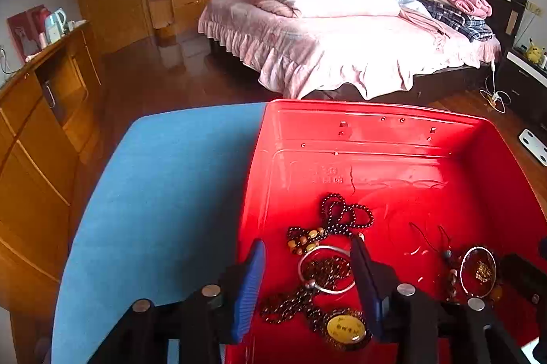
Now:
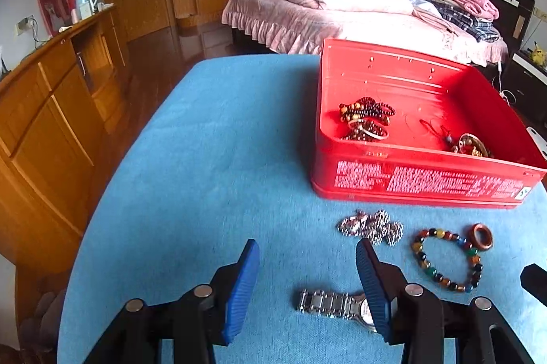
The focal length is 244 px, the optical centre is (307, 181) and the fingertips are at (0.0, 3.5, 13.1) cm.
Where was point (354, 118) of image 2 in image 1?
[308, 251]
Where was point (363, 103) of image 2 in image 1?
[325, 212]
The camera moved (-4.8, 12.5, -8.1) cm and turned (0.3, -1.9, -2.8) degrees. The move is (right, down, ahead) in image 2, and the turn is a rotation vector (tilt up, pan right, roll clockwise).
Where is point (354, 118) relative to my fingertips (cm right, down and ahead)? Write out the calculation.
In image 1: (308, 251)
Lens distortion: small
With the camera's turn undone = (308, 251) rotated by (-0.3, 1.9, 2.8) degrees = (313, 253)
Parallax in y = 253 - 118 = 135 px
Pixels from centre = 253 - 181 = 72 px
Depth = (focal length * move down - pixels from centre * move ahead) / parallax = (244 * 12.5 - 72 * (-8.1)) / 135 = (3050 - (-583.2)) / 135 = 3633.2 / 135 = 26.9 cm
Right of the camera ~ 5.3 cm
Down from the camera ~ -7.2 cm
Offset = (right, down, depth) - fingertips = (5.3, -7.2, 26.9) - (0.0, 3.5, 13.1) = (5.3, -10.7, 13.8) cm
Between the fingers? no
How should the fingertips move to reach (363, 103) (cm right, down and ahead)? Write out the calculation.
In image 1: (325, 212)
Lens distortion: small
With the camera's turn undone = (325, 212) rotated by (-0.3, 1.9, 2.8) degrees = (332, 214)
Parallax in y = 214 - 103 = 111 px
Pixels from centre = 214 - 181 = 33 px
Depth = (focal length * move down - pixels from centre * move ahead) / parallax = (244 * 12.5 - 33 * (-8.1)) / 111 = (3050 - (-267.3)) / 111 = 3317.3 / 111 = 29.9 cm
Right of the camera ~ 7.2 cm
Down from the camera ~ -10.2 cm
Offset = (right, down, depth) - fingertips = (7.2, -10.2, 29.9) - (0.0, 3.5, 13.1) = (7.2, -13.7, 16.8) cm
Between the fingers? no
